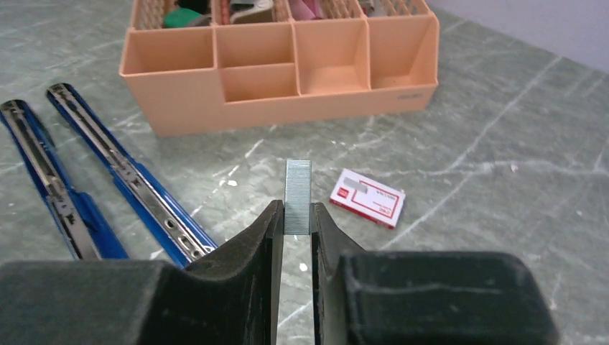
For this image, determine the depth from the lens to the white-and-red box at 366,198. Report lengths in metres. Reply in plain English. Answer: Seen from the camera, the white-and-red box at 366,198 lies at a depth of 0.311 metres.
